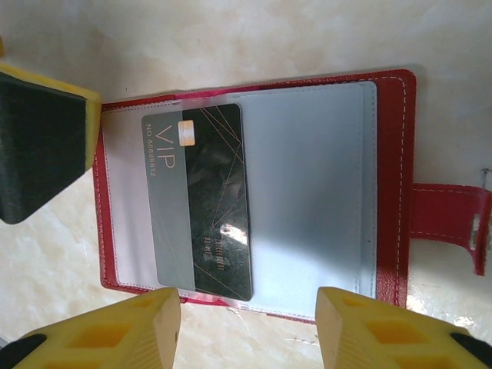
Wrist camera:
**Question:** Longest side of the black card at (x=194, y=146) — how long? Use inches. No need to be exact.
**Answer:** 3 inches

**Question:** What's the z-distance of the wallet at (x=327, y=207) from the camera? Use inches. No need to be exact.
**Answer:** 5 inches

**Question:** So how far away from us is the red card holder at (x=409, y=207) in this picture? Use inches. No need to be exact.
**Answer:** 4 inches

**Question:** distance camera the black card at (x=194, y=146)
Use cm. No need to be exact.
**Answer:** 14 centimeters

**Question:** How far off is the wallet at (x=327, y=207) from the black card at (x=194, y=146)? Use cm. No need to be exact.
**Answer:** 7 centimeters

